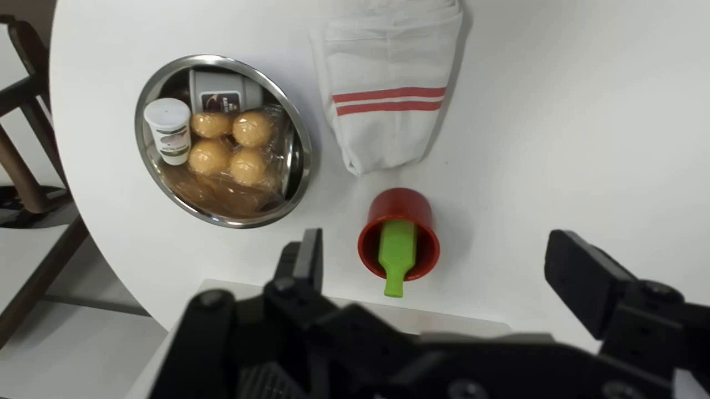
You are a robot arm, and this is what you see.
z offset the point at (x=70, y=82) from the point at (x=397, y=103) = 7.6 cm
the bowl near (x=238, y=223) or the point at (x=482, y=306) farther away = The point at (x=482, y=306)
distance camera to the point at (x=531, y=211) = 48.6 cm
the point at (x=221, y=137) distance to camera = 46.6 cm
the point at (x=74, y=40) z-depth = 47.6 cm
estimated depth of the point at (x=368, y=213) = 52.1 cm
